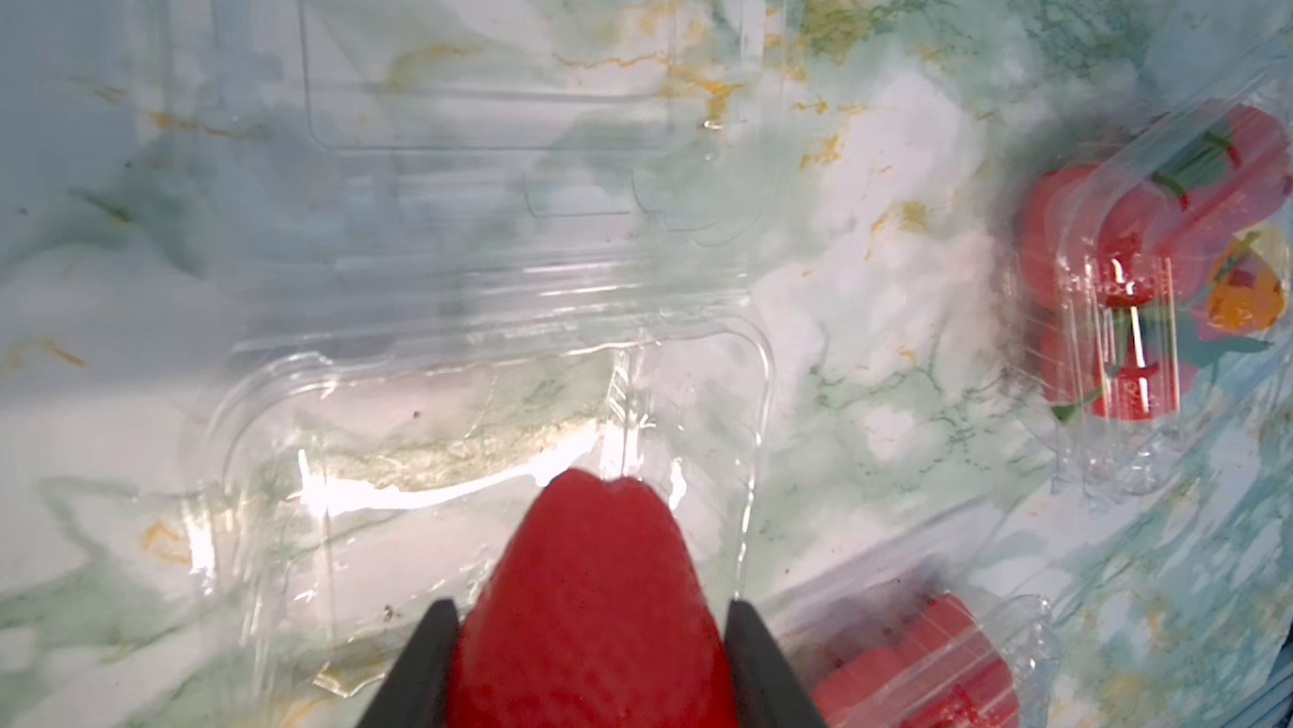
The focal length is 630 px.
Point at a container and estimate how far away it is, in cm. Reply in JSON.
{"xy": [1161, 227], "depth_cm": 17.5}
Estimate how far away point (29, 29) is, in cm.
9.4
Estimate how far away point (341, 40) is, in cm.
11.0
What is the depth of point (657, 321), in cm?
15.4
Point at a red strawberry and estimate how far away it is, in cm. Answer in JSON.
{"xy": [590, 678], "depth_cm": 7.6}
